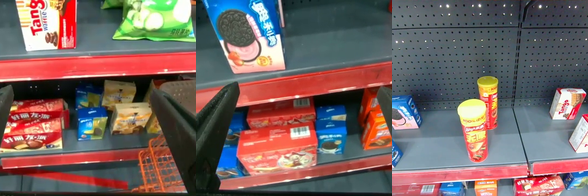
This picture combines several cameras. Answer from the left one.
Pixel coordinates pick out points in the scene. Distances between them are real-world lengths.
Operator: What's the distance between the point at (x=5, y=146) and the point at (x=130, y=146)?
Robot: Approximately 43 cm
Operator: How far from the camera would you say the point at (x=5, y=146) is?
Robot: Approximately 53 cm
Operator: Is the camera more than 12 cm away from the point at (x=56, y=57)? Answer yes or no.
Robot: Yes
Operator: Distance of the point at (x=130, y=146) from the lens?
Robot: Approximately 66 cm
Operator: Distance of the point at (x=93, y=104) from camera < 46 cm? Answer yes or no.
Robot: No
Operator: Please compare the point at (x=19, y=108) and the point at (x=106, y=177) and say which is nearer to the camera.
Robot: The point at (x=19, y=108)
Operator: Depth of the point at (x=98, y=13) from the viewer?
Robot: Approximately 43 cm
